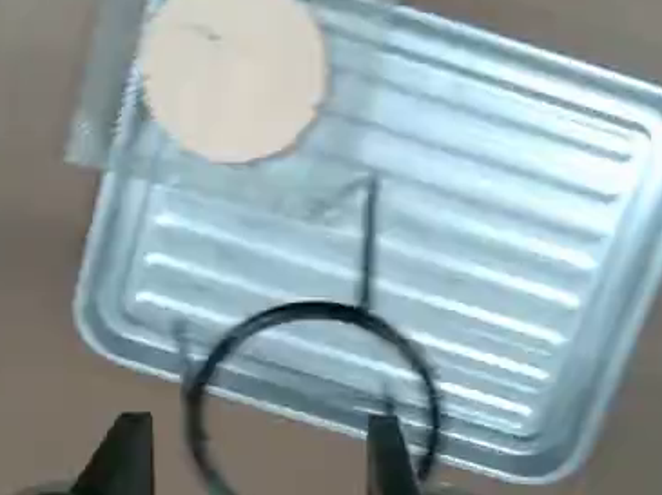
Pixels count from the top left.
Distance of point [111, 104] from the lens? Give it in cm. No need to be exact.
The distance between the lens and point [111, 104] is 32 centimetres.

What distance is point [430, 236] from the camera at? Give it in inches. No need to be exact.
The range from the camera to point [430, 236] is 13 inches.

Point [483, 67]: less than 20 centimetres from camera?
No.

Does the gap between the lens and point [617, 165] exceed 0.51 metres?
No.

